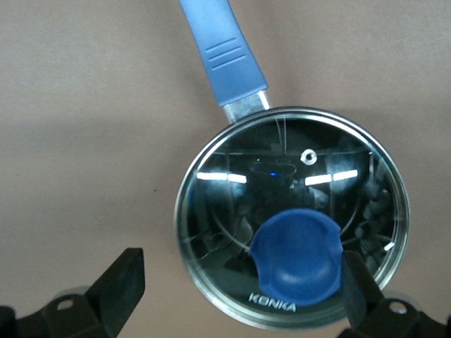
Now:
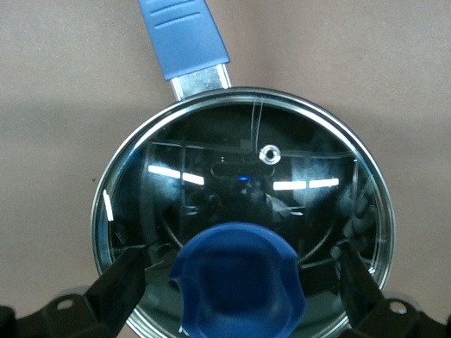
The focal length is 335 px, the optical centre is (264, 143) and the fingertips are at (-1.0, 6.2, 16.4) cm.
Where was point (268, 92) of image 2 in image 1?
[302, 109]
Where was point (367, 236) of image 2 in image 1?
[385, 216]
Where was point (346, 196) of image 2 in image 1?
[369, 182]
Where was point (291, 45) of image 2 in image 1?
[309, 63]
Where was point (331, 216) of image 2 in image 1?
[356, 201]
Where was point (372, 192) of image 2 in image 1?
[388, 178]
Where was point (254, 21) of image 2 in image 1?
[276, 46]
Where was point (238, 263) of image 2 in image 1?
[298, 238]
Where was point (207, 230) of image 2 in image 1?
[273, 217]
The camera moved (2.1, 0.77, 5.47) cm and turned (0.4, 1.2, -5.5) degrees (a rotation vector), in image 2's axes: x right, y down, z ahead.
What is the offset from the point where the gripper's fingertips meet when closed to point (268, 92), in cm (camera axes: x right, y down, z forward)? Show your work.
Match in image 1: (302, 109)
Lens distortion: small
With the camera's turn undone = (302, 109) rotated by (-0.4, -1.2, 5.5) degrees = (298, 115)
Parallax in x = 298 - 268 = 30 px
Pixels from centre = 298 - 264 = 34 px
Depth = (focal length * move right - pixels from centre * move ahead) / parallax = (335 * 2.1 - 34 * 5.47) / 30 = (703.5 - 185.98) / 30 = 517.52 / 30 = 17.3 cm
Right of the camera = (x - centre x) * depth / focal length = (268 - 264) * 17.3 / 335 = 0.2 cm
Down from the camera = (y - centre y) * depth / focal length = (92 - 143) * 17.3 / 335 = -2.6 cm
From the fingertips = (right, down, depth) - fingertips = (0.2, -2.6, 17.3) - (-1.0, 6.2, 16.4) = (1.2, -8.8, 0.9) cm
If I closed now, would that point be between the fingertips? no
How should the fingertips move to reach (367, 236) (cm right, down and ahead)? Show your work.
Match in image 1: (385, 216)
Lens distortion: small
With the camera's turn undone = (385, 216) rotated by (-0.4, -1.2, 5.5) degrees = (370, 229)
Parallax in y = 229 - 236 = -7 px, too small to triangulate
Estimated depth ≈ 19.2 cm
Right of the camera = (x - centre x) * depth / focal length = (367 - 264) * 19.2 / 335 = 5.9 cm
Down from the camera = (y - centre y) * depth / focal length = (236 - 143) * 19.2 / 335 = 5.3 cm
From the fingertips = (right, down, depth) - fingertips = (5.9, 5.3, 19.2) - (-1.0, 6.2, 16.4) = (6.9, -0.9, 2.8) cm
If I closed now, would that point be between the fingertips? no
